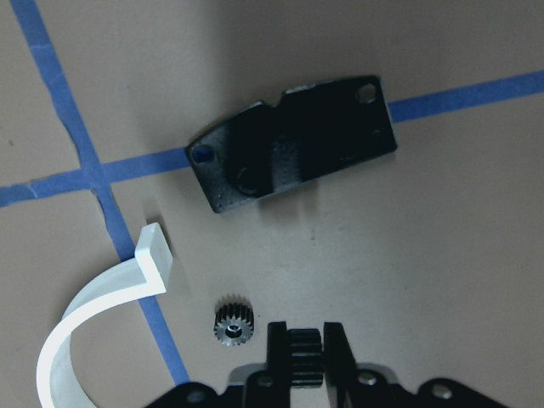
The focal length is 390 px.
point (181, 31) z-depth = 6 in
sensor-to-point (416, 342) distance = 9 in
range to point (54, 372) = 8 in
